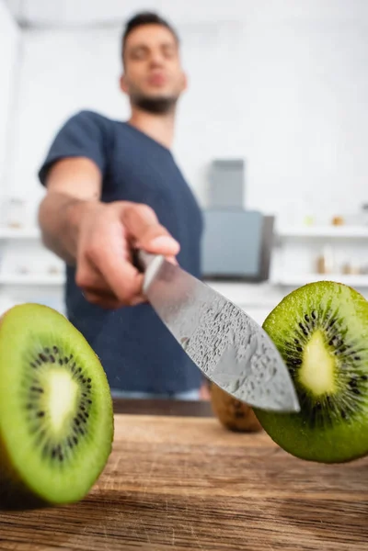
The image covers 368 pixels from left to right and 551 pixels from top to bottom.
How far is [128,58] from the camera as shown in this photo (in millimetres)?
1579

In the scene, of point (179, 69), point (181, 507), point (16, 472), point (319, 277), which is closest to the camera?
point (16, 472)

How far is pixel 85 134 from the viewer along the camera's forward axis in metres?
1.13

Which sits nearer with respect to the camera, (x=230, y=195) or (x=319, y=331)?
(x=319, y=331)

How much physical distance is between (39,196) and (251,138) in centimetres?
150

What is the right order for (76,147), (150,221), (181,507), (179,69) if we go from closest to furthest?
(181,507) < (150,221) < (76,147) < (179,69)

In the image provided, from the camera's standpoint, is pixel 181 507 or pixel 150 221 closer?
pixel 181 507

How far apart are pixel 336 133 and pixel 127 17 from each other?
62.3 inches

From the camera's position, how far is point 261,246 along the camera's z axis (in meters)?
2.75

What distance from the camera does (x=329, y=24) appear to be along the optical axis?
3.01 metres

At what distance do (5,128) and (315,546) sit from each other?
3.30 m

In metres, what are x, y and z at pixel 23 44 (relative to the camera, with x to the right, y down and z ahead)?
(-1.15, -1.65, 3.25)

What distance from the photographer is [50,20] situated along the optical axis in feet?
10.3

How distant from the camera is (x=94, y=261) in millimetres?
804

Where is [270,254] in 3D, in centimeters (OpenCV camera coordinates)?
(53, -13, 275)

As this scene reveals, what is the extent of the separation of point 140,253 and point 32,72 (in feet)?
10.1

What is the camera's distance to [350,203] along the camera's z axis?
2879 mm

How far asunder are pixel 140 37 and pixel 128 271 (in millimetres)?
1139

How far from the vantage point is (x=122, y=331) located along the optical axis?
2.63 ft

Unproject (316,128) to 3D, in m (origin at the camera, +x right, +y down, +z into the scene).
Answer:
(0.86, -0.97, 2.98)

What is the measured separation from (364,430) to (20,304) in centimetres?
23

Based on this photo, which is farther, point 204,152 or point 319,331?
point 204,152

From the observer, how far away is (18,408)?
0.24m
